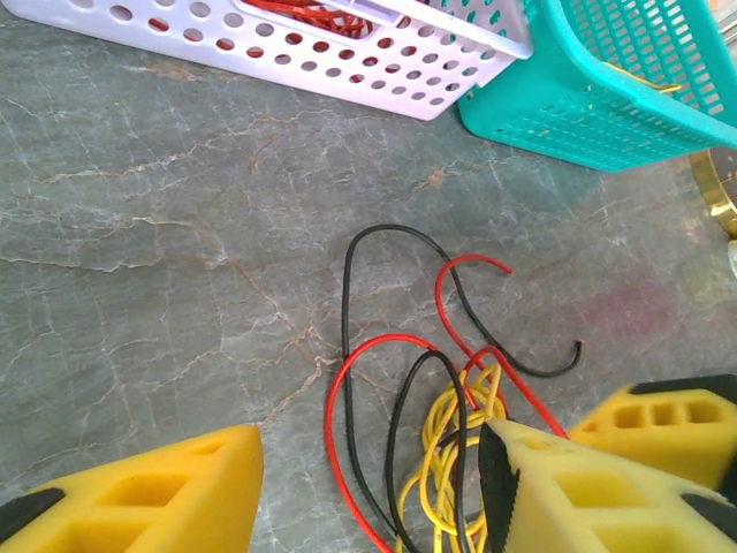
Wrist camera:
**Question:** How much further from the camera does the spot at x=590, y=286 appear to be than the spot at x=643, y=118? Roughly is fine.
**Answer:** 2 inches

**Question:** Please tell me the depth of the spot at x=128, y=282 as seen from the camera. Roughly is fine.
**Answer:** 7 inches

**Question:** For this image, is the spot at x=120, y=327 less than 10 inches away from the camera?
**Answer:** Yes

**Question:** Let me know the depth of the spot at x=556, y=196. Roughly is fine.
**Answer:** 14 inches

**Question:** How far back from the lens is the spot at x=445, y=487? Roughly is fine.
**Answer:** 8 inches

**Question:** How far is the spot at x=128, y=282 located from the spot at x=556, y=196? Roughly is fine.
**Answer:** 13 inches

**Question:** How far is the spot at x=441, y=242 from me, looking through this camera? Roughly is fine.
**Answer:** 11 inches

**Question:** How distant is the spot at x=120, y=327 from the spot at x=445, y=487? Roughly is fine.
**Answer:** 6 inches

